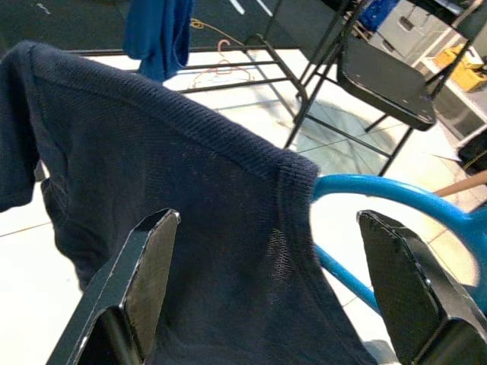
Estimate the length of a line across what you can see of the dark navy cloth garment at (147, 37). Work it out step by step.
Real span: about 15.8 cm
Edge pixels: (125, 36), (188, 41)
Apparent span = sqrt((188 - 125)^2 + (41 - 36)^2) = 63 px
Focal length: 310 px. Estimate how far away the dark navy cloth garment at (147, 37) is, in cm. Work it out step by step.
Distance from the camera = focal length * real span / apparent span = 310 * 15.8 / 63 = 77.7 cm
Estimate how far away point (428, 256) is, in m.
0.078
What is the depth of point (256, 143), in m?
0.093
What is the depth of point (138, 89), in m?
0.110
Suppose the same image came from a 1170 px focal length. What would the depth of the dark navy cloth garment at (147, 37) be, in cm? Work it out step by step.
Distance from the camera = focal length * real span / apparent span = 1170 * 15.8 / 63 = 293.4 cm
